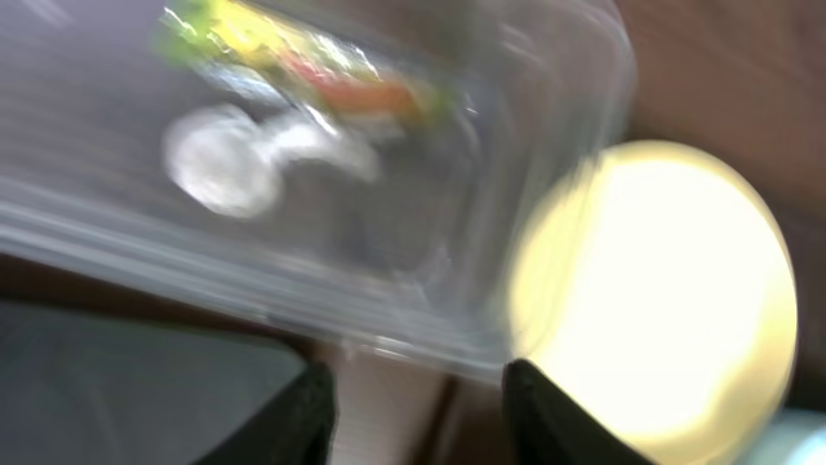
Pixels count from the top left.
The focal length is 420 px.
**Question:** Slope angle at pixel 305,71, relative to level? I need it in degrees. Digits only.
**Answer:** 1

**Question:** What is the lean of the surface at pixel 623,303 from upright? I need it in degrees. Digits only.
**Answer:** 88

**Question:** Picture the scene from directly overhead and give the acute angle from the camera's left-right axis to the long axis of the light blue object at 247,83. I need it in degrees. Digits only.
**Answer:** 20

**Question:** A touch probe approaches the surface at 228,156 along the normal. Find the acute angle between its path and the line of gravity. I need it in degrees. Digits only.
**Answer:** 0

